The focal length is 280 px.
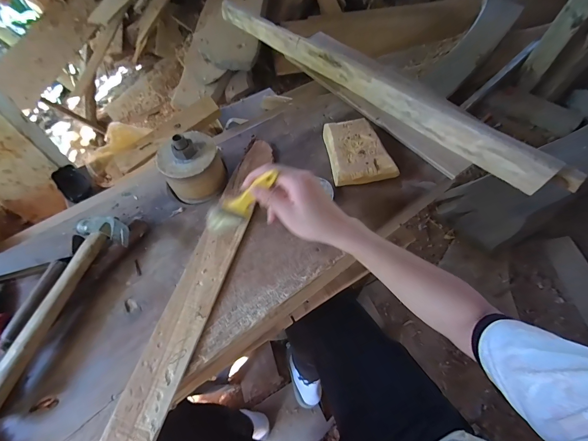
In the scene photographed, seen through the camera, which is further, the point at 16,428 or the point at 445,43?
the point at 445,43

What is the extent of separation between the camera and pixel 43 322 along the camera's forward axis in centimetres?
37.1

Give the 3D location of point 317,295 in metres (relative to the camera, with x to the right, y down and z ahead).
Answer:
(0.043, 0.138, 0.512)

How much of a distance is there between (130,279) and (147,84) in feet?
6.423

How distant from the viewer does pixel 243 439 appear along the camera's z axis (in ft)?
1.855

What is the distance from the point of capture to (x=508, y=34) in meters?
1.736

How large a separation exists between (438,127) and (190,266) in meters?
0.493

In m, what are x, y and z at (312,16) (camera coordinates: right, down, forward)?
(0.131, -1.466, 1.987)

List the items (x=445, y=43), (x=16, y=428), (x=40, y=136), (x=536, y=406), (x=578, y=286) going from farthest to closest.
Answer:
1. (x=445, y=43)
2. (x=578, y=286)
3. (x=40, y=136)
4. (x=16, y=428)
5. (x=536, y=406)

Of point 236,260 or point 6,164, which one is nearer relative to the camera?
point 236,260

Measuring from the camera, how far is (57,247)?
0.432 m

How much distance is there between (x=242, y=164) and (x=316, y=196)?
0.222 meters

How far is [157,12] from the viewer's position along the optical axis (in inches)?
66.69

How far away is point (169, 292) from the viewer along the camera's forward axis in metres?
0.422

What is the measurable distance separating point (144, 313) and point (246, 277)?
0.156m

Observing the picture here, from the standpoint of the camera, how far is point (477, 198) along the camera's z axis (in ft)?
4.522

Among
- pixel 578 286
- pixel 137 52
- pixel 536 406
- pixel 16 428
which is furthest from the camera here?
pixel 137 52

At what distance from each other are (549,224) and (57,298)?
1.675 m

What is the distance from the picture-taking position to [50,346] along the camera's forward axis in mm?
386

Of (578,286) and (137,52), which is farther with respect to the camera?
(137,52)

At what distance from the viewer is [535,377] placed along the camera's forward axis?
0.273 metres

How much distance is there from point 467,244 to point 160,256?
3.928ft

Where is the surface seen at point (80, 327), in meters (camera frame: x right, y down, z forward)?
(-0.313, 0.157, 0.405)
